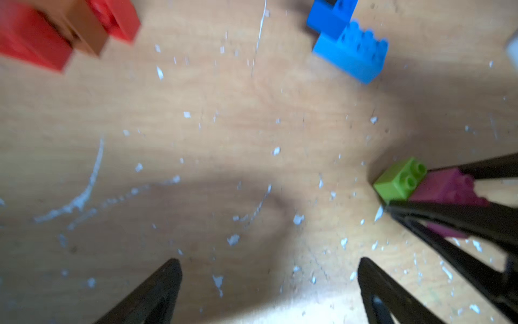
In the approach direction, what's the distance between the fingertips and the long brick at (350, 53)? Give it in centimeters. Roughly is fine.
12
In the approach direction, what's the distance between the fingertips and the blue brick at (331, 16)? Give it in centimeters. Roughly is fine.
12
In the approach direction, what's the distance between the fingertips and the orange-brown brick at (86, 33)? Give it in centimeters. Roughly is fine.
8
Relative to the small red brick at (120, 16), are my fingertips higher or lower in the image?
lower
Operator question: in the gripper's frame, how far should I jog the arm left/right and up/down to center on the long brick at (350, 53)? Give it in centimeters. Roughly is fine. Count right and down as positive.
+8, -10
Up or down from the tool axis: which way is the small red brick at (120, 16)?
up
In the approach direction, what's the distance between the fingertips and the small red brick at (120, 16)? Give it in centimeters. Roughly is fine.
9
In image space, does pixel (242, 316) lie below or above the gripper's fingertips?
below
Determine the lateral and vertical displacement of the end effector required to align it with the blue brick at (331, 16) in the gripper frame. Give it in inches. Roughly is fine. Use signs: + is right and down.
+2, -5
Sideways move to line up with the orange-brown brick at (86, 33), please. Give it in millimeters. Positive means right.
-119
